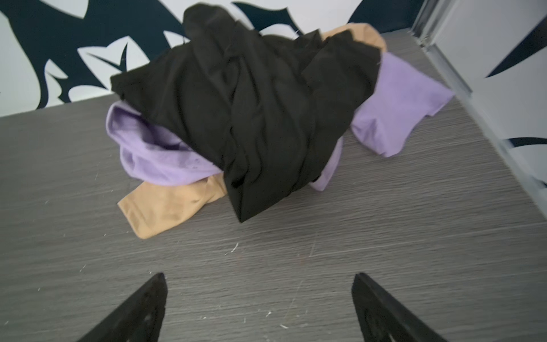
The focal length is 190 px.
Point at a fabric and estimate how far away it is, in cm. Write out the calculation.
Pixel: (409, 96)
Opposite edges: (371, 149), (420, 72)
Size in pixels = sqrt((420 - 371)^2 + (149 - 72)^2) = 91 px
Actual size: about 12.4 cm
Distance from the camera = focal length * actual size / size in pixels = 190 * 12.4 / 91 = 25.9 cm
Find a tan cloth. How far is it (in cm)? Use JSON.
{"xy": [156, 207], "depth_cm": 25.5}
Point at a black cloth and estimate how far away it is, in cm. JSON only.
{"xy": [257, 99], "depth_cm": 21.5}
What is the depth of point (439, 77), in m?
0.292
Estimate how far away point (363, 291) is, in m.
0.085
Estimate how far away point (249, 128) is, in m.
0.208
